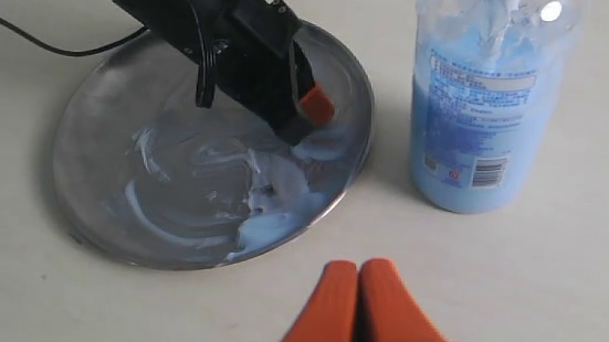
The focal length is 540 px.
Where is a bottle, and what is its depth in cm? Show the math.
Position in the image: (486, 107)
Opposite edges: (414, 56), (566, 63)
Apparent span = √((566 − 414)² + (63 − 56)²) = 152 px
Real span ≈ 8.0 cm
Depth = focal length × real span / apparent span = 540 × 8.0 / 152 = 28.4 cm
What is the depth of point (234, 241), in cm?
40.0
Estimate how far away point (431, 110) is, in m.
0.326
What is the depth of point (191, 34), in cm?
35.0
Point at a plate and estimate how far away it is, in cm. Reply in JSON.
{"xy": [100, 129], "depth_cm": 46.6}
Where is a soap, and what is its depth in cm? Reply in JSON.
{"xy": [276, 222], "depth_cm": 40.7}
